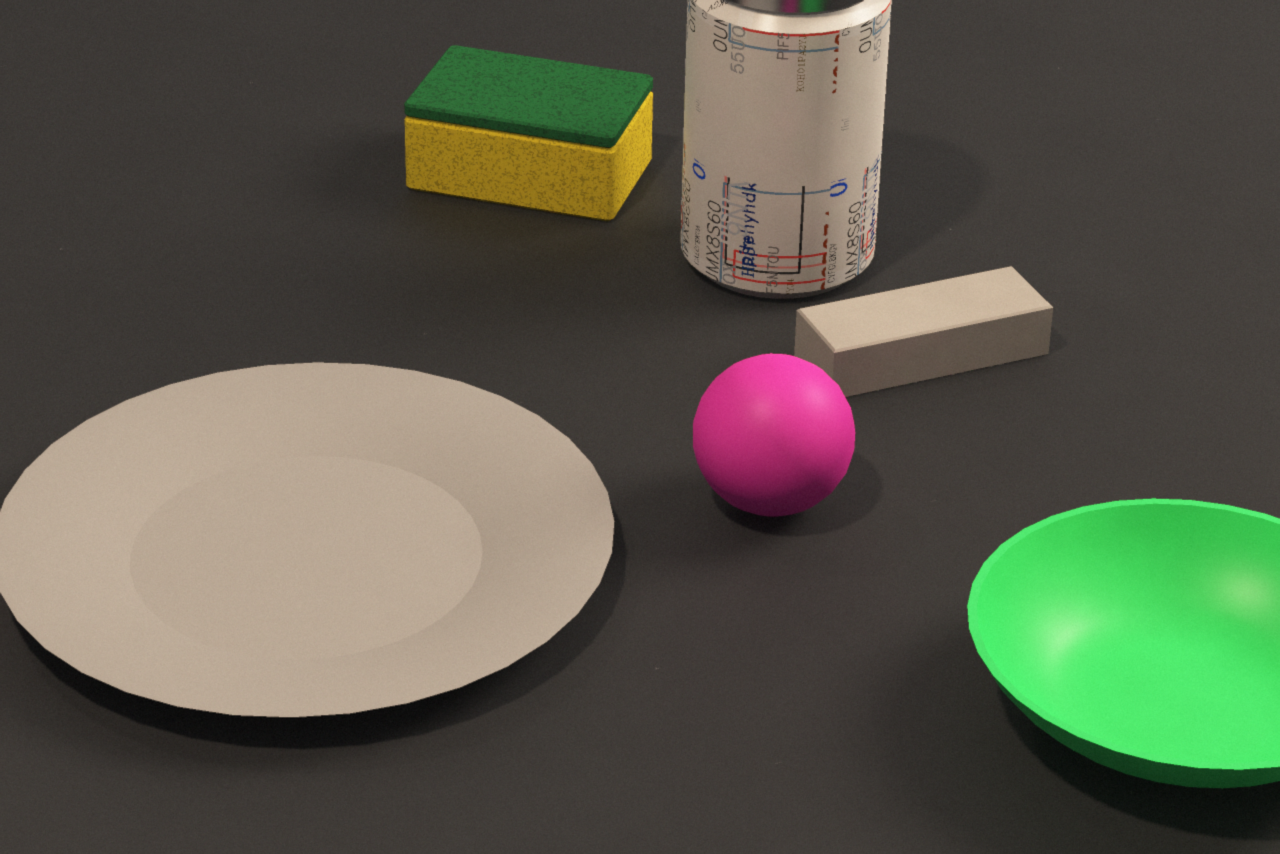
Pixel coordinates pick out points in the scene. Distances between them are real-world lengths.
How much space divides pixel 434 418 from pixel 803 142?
0.18 metres

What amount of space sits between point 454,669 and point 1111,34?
57.1 cm

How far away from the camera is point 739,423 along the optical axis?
1087 millimetres

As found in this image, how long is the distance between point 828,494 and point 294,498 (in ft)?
0.61

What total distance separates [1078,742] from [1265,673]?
0.10 m

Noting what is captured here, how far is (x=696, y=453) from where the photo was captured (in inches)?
43.56

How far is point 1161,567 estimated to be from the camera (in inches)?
42.16

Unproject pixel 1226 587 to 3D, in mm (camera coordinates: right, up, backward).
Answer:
(197, -54, -1067)

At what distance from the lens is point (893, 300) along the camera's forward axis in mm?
1203

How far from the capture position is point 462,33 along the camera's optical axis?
1438 millimetres

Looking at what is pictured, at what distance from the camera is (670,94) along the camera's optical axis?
4.565 ft

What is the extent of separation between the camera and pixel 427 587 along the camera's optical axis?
107.4 centimetres

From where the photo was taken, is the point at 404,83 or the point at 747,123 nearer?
the point at 747,123

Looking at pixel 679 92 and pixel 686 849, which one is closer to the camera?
pixel 686 849

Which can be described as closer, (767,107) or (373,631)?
(373,631)

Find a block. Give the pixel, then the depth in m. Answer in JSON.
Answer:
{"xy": [925, 331], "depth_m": 1.185}

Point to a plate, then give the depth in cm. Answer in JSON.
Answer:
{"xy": [303, 539], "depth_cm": 109.6}

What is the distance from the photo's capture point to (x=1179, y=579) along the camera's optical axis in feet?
3.51

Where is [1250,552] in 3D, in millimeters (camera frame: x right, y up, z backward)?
(205, -42, -1067)
